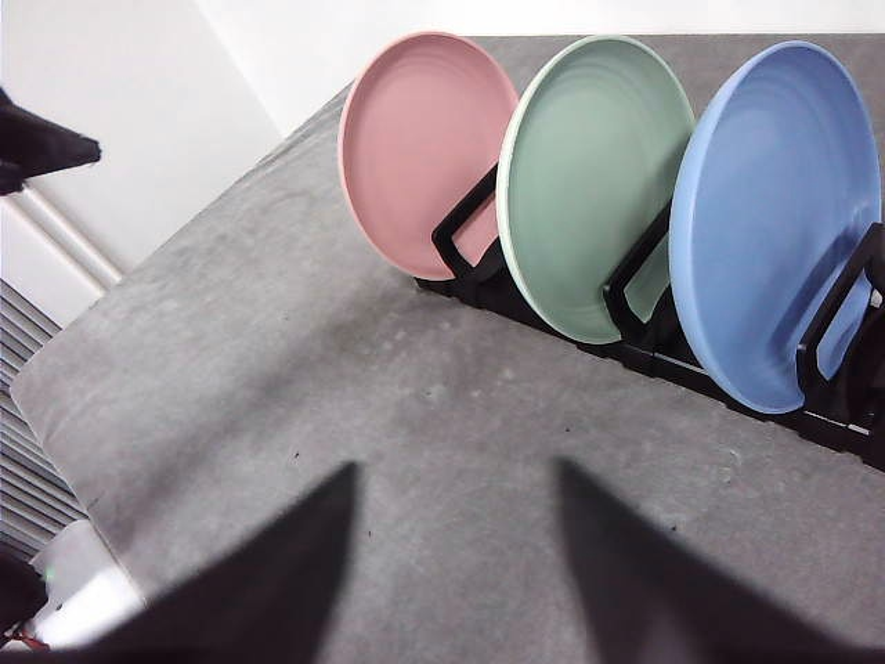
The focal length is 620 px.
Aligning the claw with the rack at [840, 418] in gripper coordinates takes 9 inches right and 4 inches down.
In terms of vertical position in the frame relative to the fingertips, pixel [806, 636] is further down.
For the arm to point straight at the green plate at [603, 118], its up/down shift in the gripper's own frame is 2 inches up.
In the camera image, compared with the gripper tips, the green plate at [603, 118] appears higher.
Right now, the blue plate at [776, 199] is 13 inches from the gripper tips.
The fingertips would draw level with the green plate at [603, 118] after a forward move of 14 inches.
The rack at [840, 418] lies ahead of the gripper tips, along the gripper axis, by 8 inches.
